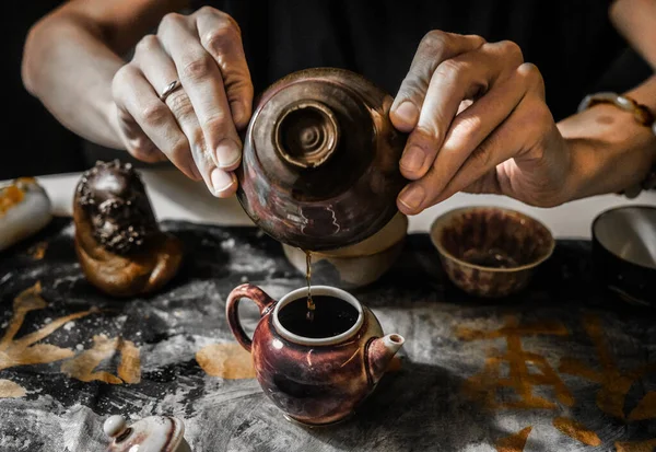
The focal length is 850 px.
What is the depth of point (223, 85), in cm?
38.1
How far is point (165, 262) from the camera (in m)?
0.51
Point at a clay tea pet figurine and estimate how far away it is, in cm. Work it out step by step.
Pixel: (121, 233)
Opposite edges: (94, 166), (145, 292)
Apparent size = sqrt((145 - 94)**2 + (292 - 166)**2) = 136 px
Physical size ~ 8.0 cm
Distance = focal length * physical size / apparent size = 850 * 8.0 / 136 = 50.0 cm
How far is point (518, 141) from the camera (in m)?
0.40
